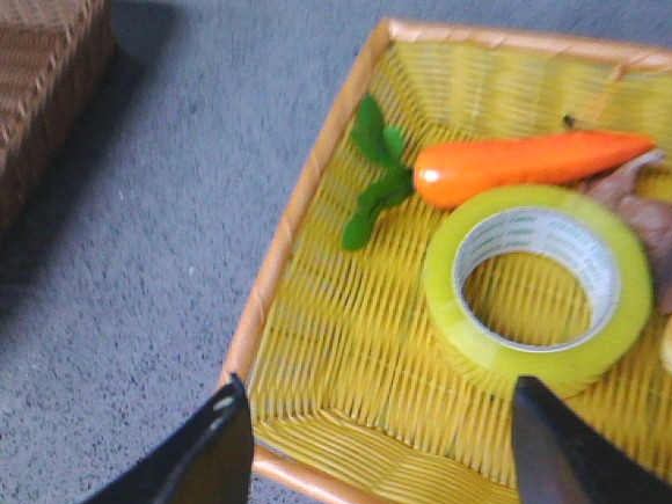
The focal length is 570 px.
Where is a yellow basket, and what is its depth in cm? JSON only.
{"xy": [369, 425], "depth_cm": 31.5}
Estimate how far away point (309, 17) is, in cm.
47.3
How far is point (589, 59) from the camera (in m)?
0.331
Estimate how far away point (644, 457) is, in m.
0.294
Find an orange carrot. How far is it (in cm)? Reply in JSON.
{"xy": [452, 170], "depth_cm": 33.9}
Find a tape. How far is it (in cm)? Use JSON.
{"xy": [554, 223], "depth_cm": 30.9}
